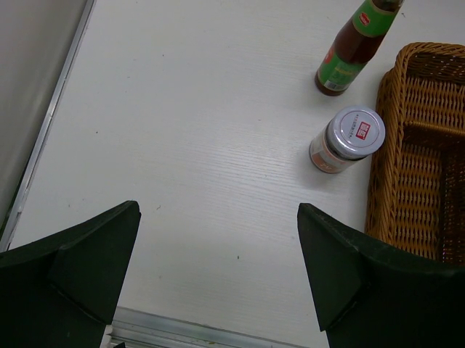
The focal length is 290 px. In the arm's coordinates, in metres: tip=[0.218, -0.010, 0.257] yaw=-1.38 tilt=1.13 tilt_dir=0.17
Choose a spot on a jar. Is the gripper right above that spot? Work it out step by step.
Jar: pixel (349, 138)
Spot straight below the gripper: (217, 232)
Error right in the picture: about 0.147 m
Error up in the picture: about 0.101 m
Picture right, in the arm's axes = (cos(yaw), sin(yaw)) = (cos(-1.38), sin(-1.38)) = (0.190, -0.982)
Picture up, in the arm's axes = (-sin(yaw), cos(yaw)) = (0.982, 0.190)
Move = error right * picture right + error up * picture up = 0.147 * (0.190, -0.982) + 0.101 * (0.982, 0.190) = (0.127, -0.125) m
Goal = tip + move = (0.218, -0.010) + (0.127, -0.125) = (0.345, -0.135) m
Length of the move = sqrt(0.127^2 + (-0.125)^2) = 0.178 m
Lined up (within 0.02 m)? 0.178 >= 0.02, so no
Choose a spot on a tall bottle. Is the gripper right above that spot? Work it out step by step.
Tall bottle: pixel (356, 47)
Spot straight below the gripper: (217, 232)
Error right in the picture: about 0.159 m
Error up in the picture: about 0.209 m
Picture right, in the arm's axes = (cos(yaw), sin(yaw)) = (cos(-1.38), sin(-1.38)) = (0.190, -0.982)
Picture up, in the arm's axes = (-sin(yaw), cos(yaw)) = (0.982, 0.190)
Move = error right * picture right + error up * picture up = 0.159 * (0.190, -0.982) + 0.209 * (0.982, 0.190) = (0.235, -0.116) m
Goal = tip + move = (0.218, -0.010) + (0.235, -0.116) = (0.453, -0.126) m
Length of the move = sqrt(0.235^2 + (-0.116)^2) = 0.262 m
Lined up (within 0.02 m)? 0.262 >= 0.02, so no
